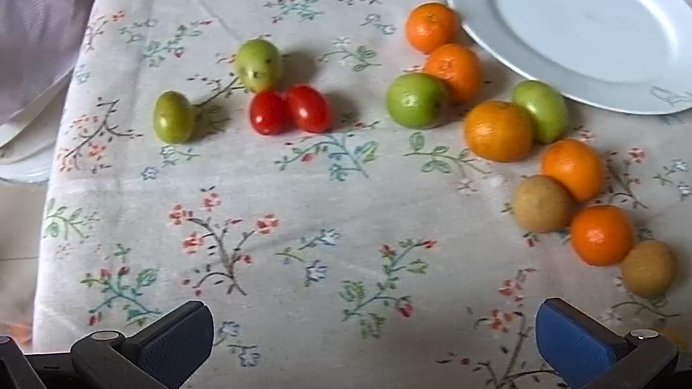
1. Which direction must the white plate seen at column 562, row 10 be moved, horizontally, to be centred in the photograph?
left
2. With the gripper fingers opening to 60 mm, is the green fruit seen at column 417, row 97 too wide to fit between them? Write 1 for yes and 0 for no.
0
3. Which vertical direction in the frame gets the green fruit seen at column 417, row 97 over to the white plate seen at column 562, row 10?
up
4. Locate the green fruit seen at column 417, row 97 first; is the white plate seen at column 562, row 10 on its left or right side in the image?
right
